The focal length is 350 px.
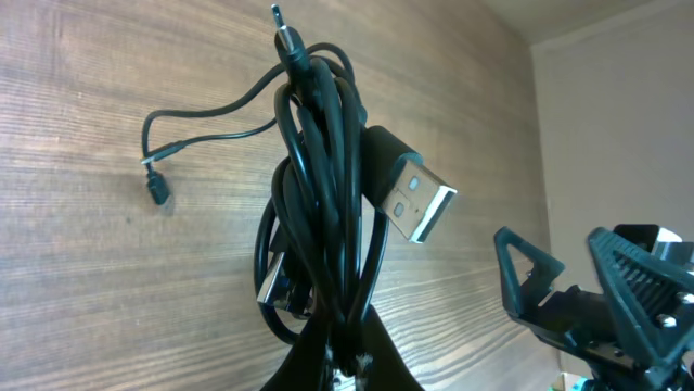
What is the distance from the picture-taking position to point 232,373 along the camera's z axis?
0.28 meters

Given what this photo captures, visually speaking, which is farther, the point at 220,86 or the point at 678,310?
the point at 220,86

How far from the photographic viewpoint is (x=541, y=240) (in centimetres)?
79.4

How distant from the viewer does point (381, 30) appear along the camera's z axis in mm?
454

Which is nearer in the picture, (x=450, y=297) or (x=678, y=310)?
(x=678, y=310)

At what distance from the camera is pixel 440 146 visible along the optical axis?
0.53 m

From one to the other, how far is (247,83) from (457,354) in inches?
18.01

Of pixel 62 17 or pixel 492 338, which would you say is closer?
pixel 62 17

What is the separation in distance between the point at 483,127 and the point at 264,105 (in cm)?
45.2

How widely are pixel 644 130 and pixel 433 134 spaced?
0.53m

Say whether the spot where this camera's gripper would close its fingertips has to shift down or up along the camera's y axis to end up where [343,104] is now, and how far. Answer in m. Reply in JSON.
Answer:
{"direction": "up", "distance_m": 0.060}

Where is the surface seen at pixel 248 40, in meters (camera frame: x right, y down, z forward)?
(-0.090, -0.141, 0.318)

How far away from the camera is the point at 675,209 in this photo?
0.68m

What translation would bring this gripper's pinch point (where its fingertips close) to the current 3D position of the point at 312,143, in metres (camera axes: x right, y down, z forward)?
(-0.009, -0.048, 0.001)

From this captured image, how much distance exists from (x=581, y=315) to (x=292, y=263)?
0.908ft

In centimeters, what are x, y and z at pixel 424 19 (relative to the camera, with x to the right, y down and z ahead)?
(11.7, -27.0, 53.2)

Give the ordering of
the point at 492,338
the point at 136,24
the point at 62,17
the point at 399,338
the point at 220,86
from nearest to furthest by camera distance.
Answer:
the point at 62,17 → the point at 136,24 → the point at 220,86 → the point at 399,338 → the point at 492,338

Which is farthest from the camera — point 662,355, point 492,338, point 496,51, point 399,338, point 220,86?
point 496,51

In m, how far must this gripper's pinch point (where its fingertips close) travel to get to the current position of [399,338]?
0.36

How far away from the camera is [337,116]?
99mm

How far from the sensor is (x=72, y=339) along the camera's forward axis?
8.38 inches

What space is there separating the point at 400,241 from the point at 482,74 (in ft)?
1.31

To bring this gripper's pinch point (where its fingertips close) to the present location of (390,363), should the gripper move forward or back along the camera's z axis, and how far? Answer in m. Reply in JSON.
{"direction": "back", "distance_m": 0.033}

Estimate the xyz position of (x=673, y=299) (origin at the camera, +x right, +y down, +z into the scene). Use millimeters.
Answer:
(205, 64, 219)

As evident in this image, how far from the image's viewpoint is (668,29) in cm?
71.0

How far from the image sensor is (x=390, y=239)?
0.43 metres

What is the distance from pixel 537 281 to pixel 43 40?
0.42 meters
